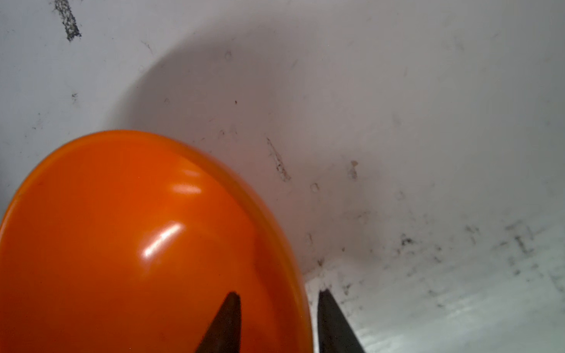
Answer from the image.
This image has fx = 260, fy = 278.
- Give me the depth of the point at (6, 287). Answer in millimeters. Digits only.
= 93
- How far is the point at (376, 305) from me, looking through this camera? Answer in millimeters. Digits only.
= 114
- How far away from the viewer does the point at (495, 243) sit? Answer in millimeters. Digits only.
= 101
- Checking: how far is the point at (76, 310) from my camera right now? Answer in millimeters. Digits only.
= 108
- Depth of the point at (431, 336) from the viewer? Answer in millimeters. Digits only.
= 109
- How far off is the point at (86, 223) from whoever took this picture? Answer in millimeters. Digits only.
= 103
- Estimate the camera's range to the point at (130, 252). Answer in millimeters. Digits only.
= 119
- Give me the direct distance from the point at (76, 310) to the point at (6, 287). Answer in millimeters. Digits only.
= 25
